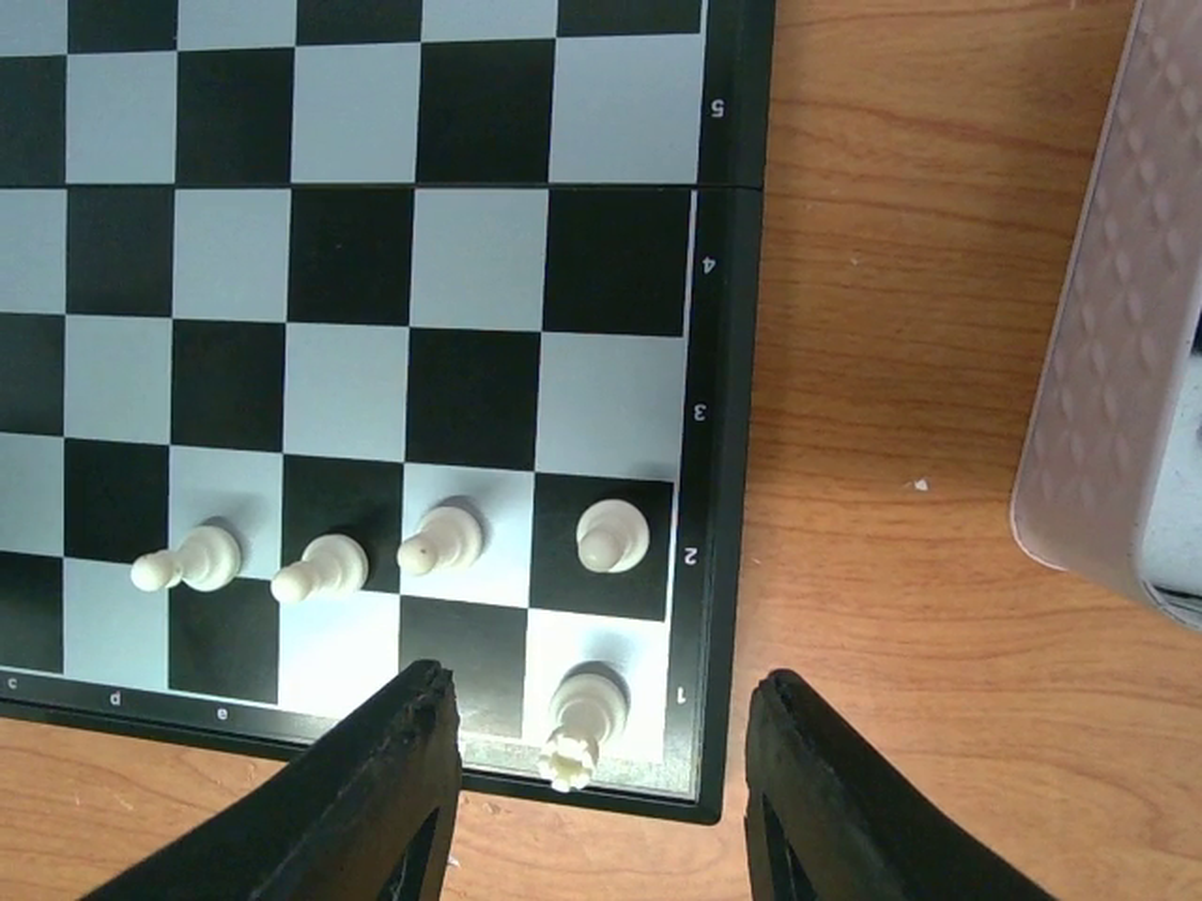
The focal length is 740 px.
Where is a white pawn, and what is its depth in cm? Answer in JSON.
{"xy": [207, 562], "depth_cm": 17.5}
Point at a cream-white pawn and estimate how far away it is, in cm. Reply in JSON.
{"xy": [447, 543], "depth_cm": 16.0}
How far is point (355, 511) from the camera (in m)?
0.176
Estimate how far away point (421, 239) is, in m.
0.170
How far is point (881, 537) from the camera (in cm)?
17.2
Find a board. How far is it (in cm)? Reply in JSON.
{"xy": [352, 263], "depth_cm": 17.3}
